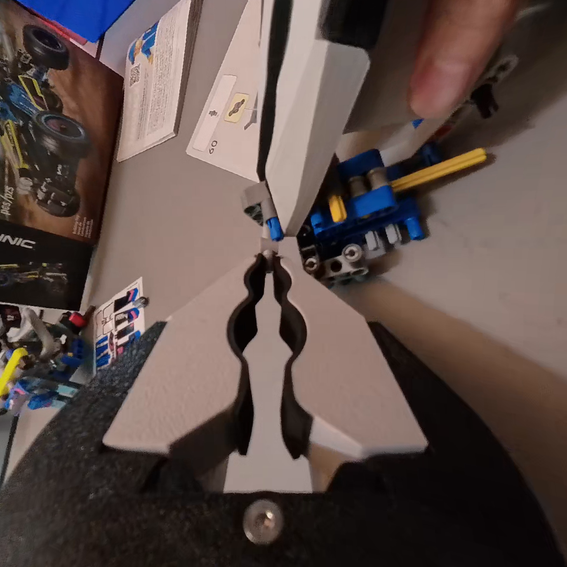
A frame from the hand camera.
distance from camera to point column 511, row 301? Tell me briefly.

4.5 inches.

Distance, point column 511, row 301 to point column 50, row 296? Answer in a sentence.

It's about 13.7 inches.

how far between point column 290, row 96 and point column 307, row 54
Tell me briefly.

Best guess: 0.5 inches.

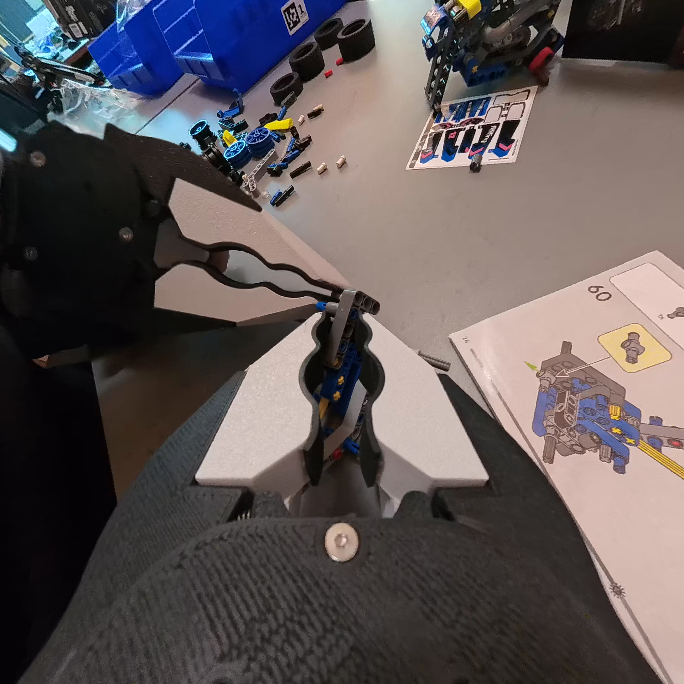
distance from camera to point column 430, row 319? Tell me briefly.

6.7 inches.

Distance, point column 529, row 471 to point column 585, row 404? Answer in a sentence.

It's about 3.4 inches.

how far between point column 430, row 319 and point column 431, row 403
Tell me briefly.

Best guess: 3.8 inches.

